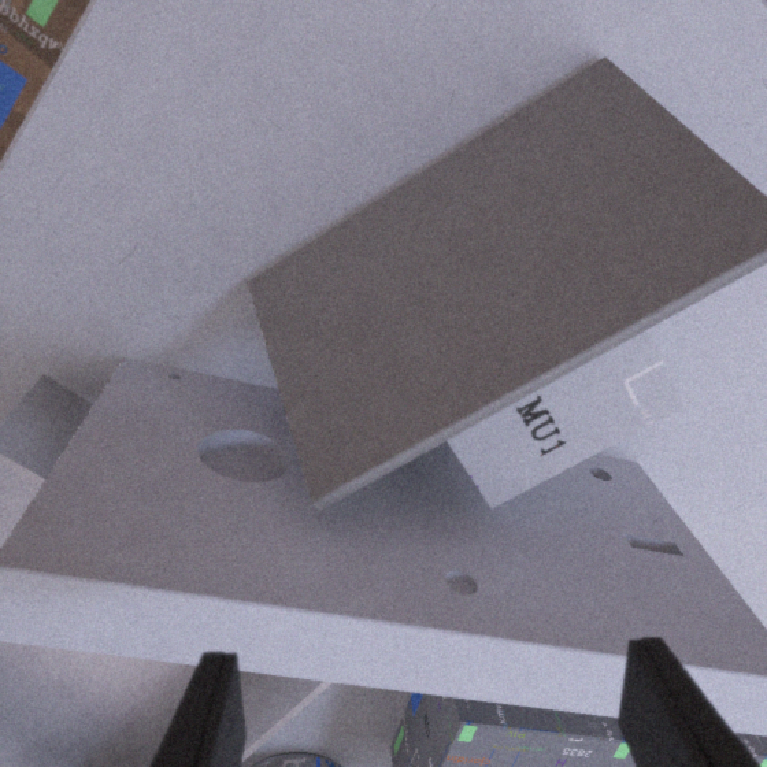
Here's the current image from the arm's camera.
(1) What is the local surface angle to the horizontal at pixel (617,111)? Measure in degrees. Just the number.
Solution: 63
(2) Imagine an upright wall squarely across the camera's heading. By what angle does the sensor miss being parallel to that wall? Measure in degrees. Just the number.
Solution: 64
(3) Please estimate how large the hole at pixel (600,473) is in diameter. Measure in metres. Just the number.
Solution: 0.010
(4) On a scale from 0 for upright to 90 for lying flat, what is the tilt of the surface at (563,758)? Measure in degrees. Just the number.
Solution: 90
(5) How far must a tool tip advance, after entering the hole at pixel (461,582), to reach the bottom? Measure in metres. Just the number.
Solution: 0.003
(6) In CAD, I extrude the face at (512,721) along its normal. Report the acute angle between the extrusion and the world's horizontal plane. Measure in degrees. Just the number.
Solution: 1
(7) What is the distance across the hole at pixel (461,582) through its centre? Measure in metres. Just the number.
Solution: 0.009
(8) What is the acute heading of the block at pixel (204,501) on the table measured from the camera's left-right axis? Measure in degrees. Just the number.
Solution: 15
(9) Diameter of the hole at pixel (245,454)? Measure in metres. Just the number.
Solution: 0.029
